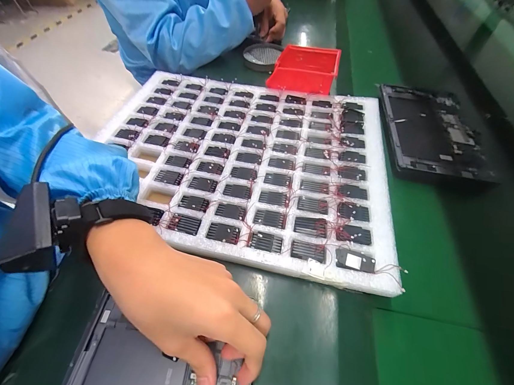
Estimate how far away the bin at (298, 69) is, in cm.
47.5
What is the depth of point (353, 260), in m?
0.263
